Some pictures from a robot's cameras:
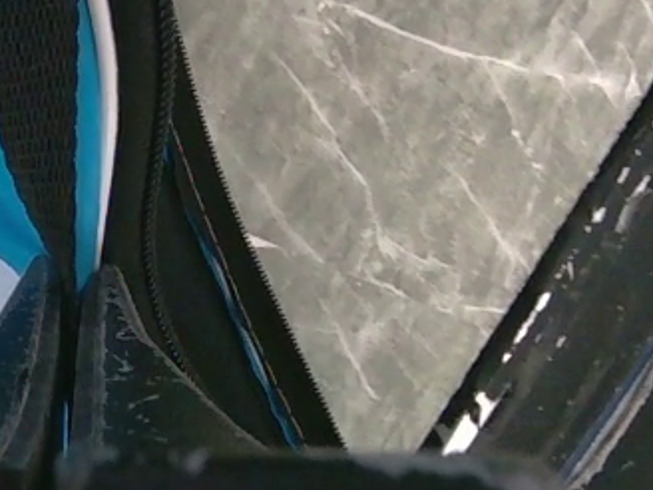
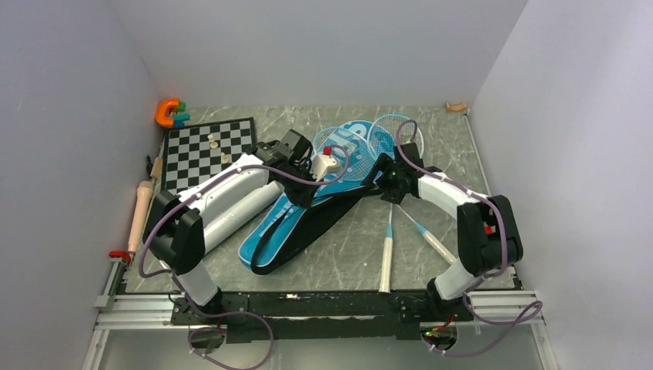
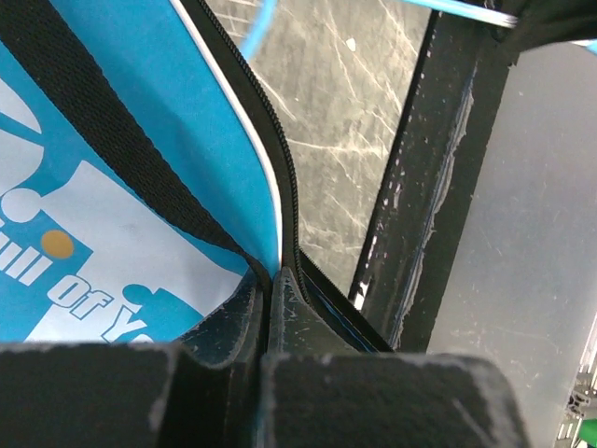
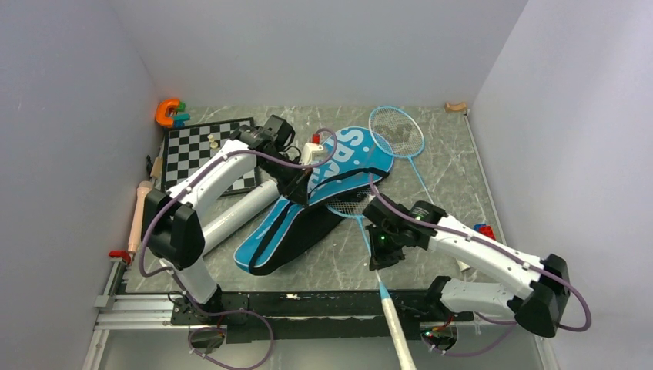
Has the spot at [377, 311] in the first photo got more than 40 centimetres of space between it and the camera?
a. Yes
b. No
b
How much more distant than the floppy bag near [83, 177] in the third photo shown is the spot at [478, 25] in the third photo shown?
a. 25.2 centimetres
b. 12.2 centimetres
a
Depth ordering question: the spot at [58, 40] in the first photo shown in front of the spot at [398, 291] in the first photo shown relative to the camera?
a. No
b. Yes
b
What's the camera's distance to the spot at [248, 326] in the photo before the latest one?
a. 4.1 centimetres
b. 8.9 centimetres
b
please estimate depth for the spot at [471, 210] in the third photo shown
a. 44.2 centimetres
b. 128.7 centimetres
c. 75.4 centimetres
a
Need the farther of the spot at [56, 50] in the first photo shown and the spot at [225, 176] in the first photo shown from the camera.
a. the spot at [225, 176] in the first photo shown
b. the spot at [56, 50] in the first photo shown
a
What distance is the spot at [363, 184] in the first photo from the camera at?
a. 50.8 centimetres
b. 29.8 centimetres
b
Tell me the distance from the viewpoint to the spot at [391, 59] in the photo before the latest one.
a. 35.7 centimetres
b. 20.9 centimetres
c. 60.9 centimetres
a
